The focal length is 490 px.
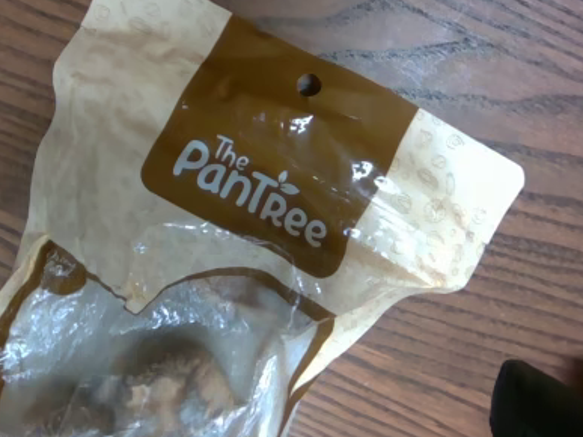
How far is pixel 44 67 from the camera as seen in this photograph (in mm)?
161

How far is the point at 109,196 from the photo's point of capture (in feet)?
0.502

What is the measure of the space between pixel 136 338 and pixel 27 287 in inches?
1.83

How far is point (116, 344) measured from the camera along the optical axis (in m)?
0.176

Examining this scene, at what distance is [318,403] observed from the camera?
0.209 meters

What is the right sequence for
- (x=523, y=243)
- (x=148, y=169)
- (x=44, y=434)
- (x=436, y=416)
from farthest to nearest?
(x=436, y=416) → (x=523, y=243) → (x=44, y=434) → (x=148, y=169)

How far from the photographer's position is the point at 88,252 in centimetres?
16.4

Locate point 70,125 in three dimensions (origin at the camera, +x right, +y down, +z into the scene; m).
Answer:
(-0.074, -0.031, 0.155)

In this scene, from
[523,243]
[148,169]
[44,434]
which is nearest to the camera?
[148,169]

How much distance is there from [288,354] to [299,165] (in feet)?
0.251

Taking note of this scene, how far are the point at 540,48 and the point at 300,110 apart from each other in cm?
8.4

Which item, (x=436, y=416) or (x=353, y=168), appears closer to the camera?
(x=353, y=168)

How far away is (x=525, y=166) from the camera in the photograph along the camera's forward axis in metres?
0.185

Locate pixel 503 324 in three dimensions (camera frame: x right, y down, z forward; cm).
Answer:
(8.2, 4.2, 20.3)

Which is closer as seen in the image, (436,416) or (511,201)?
(511,201)

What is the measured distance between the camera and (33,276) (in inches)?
6.89

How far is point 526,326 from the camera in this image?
0.204 m

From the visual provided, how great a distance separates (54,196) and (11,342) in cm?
6.3

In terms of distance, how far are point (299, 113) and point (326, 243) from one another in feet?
0.138

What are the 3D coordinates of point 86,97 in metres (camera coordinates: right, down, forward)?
(-0.066, -0.039, 0.151)

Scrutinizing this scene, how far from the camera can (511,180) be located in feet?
0.562

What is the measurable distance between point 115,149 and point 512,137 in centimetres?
13.7

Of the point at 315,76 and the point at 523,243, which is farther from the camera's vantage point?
the point at 523,243
